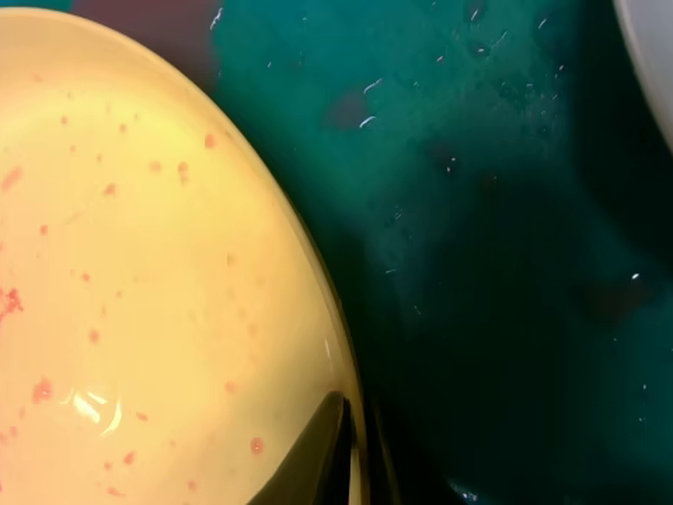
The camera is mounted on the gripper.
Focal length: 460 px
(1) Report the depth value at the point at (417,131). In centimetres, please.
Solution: Somewhere near 9.1 centimetres.
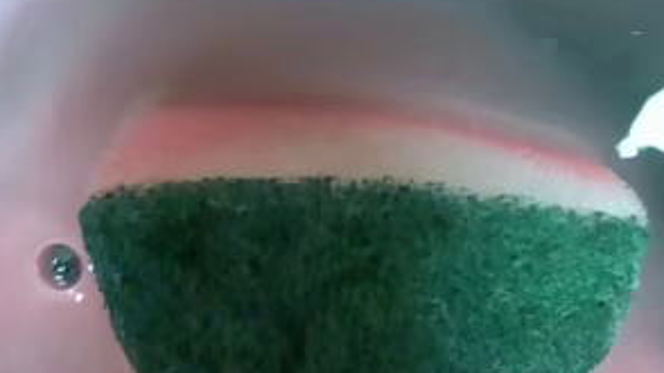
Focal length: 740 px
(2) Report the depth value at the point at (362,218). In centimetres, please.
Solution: Somewhere near 8.9 centimetres.
